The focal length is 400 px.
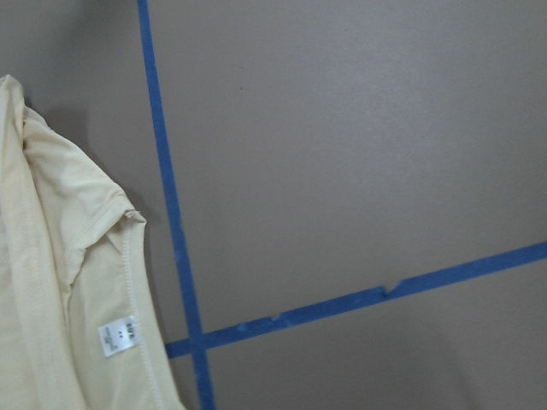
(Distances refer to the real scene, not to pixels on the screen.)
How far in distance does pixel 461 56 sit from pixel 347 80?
0.281 ft

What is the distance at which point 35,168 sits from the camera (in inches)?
13.17

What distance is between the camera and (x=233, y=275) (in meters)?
0.270

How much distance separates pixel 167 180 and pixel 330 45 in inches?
6.74

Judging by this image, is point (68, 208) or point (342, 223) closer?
point (342, 223)

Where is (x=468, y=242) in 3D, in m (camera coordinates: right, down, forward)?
(0.123, 0.024, 0.250)

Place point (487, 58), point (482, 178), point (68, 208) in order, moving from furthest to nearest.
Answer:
1. point (68, 208)
2. point (487, 58)
3. point (482, 178)

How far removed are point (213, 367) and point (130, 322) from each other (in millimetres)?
67

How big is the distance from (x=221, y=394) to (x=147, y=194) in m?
0.154

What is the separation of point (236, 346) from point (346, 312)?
2.90 inches

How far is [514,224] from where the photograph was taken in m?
0.249

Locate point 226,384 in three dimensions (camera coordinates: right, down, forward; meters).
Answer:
(-0.030, 0.113, 0.246)

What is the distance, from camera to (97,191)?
1.025ft

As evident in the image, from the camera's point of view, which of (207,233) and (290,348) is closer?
(290,348)

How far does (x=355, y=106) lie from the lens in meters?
0.300

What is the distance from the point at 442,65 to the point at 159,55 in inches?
9.35

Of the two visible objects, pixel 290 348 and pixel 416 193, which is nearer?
pixel 290 348

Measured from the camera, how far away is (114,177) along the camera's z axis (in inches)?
12.48

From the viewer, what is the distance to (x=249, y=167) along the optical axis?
0.298 meters

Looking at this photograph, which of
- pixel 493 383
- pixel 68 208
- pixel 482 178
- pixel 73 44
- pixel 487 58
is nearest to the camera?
pixel 493 383

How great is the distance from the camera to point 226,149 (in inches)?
12.10

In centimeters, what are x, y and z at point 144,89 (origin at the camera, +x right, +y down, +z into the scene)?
(-11.3, -9.9, 34.3)

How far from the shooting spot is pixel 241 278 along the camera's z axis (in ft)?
0.882
